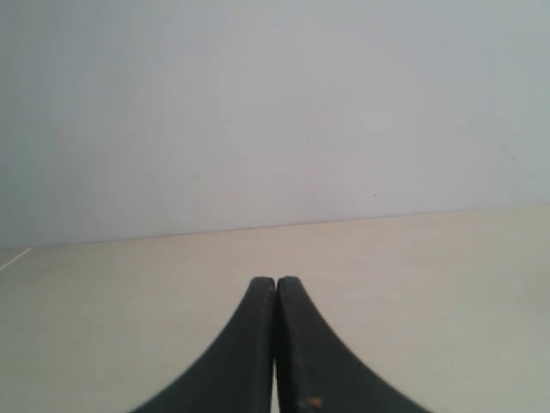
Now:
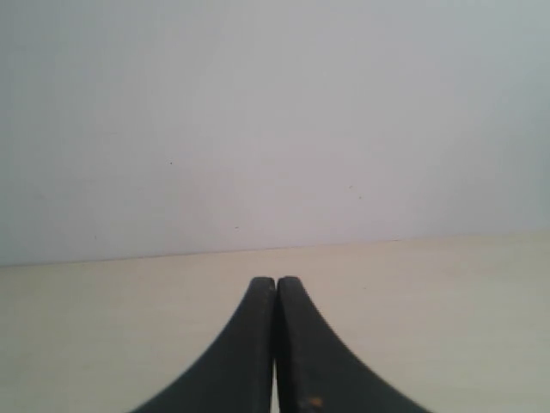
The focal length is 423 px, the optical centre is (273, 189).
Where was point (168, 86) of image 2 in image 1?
[304, 62]
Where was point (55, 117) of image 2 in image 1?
[206, 104]
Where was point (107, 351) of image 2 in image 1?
hidden
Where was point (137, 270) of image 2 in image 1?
[286, 237]
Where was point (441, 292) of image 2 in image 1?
out of view
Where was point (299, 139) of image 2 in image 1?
[443, 100]
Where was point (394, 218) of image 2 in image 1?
out of view
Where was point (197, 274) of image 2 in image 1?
[342, 242]
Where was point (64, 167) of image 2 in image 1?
[217, 148]
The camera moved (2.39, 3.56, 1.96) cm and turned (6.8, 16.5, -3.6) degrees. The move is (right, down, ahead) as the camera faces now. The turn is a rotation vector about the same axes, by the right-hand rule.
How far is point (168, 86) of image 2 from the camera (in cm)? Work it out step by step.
Same point in image 1: (304, 62)
Lens distortion: small
Corrected for the turn = (304, 62) rotated by (-6.8, -16.5, 3.6) degrees = (188, 112)
Disparity in y = 112 - 86 = 26 px
Pixels from centre = 112 - 189 = -77 px
Depth = (focal length · move down - pixels from centre · move ahead) / disparity = (423 · 3.56 - (-77) · 1.96) / 26 = (1505.88 - (-150.92)) / 26 = 1656.8 / 26 = 63.7 cm
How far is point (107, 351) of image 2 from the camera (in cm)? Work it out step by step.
Same point in image 1: hidden, so can't triangulate
Depth ≈ 49.4 cm
